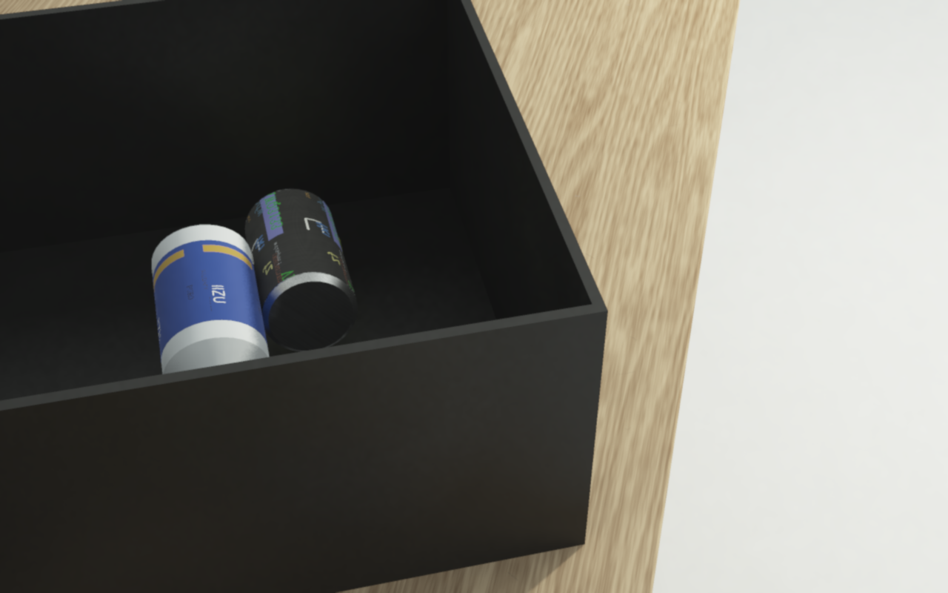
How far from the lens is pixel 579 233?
1.134 metres

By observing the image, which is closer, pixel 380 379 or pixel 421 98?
pixel 380 379

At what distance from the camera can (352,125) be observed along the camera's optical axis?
3.625ft

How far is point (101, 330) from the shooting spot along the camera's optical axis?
3.422 feet

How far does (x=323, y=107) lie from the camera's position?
108.6cm

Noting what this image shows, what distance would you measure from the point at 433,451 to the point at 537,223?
166 millimetres

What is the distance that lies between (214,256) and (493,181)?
216 millimetres

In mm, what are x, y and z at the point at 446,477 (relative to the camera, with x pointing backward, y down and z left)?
(-817, 111, 17)

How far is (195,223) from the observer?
1136 millimetres

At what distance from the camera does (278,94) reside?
42.04 inches

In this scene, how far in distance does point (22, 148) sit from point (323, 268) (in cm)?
30.9

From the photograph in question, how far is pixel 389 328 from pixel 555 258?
0.257 metres

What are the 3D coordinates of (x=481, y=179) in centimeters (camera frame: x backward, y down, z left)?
(-102.1, -9.0, -0.6)

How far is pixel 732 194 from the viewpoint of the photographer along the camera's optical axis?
2404mm

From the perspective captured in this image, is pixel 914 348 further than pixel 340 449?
Yes

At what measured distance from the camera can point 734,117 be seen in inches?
101.42

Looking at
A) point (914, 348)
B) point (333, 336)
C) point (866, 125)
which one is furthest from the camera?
point (866, 125)
